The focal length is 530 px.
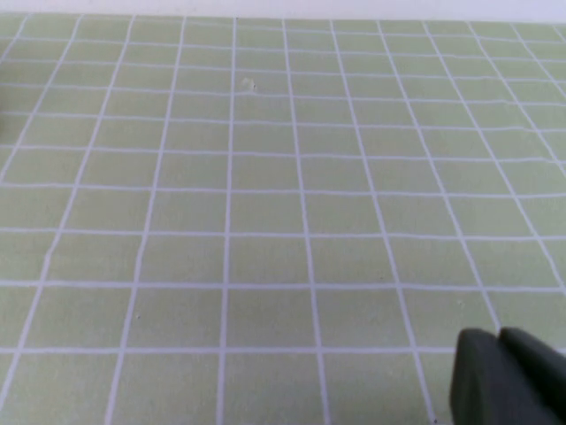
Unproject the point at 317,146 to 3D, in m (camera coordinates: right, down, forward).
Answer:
(0.024, -0.053, 0.364)

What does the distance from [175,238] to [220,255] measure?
0.028 m

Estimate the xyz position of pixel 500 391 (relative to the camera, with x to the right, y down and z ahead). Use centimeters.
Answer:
(3.5, 2.7, 8.8)

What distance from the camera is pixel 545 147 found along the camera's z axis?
38.2 centimetres

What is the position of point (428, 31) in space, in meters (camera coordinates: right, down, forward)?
(0.135, -0.177, 0.497)

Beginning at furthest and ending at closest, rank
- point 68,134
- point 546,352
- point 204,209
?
point 68,134 → point 204,209 → point 546,352

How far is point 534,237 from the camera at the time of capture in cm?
31.7

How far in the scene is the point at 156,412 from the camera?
8.93 inches

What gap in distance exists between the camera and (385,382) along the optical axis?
244 mm

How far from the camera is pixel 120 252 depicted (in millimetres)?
286

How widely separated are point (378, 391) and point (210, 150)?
189 mm

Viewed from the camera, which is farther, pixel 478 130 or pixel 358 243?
pixel 478 130

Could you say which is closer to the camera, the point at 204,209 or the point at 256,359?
the point at 256,359

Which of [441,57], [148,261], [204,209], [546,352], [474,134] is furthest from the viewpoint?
[441,57]

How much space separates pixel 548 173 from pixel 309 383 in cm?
23.1

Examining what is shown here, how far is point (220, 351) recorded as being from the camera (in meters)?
0.248

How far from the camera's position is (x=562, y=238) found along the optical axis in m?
0.318

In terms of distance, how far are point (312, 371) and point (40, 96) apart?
0.278 metres

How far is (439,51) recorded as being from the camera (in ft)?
1.544

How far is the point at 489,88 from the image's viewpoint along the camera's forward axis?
1.421 ft

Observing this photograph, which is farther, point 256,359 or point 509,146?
point 509,146

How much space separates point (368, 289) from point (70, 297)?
5.88 inches

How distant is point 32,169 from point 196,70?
154 millimetres
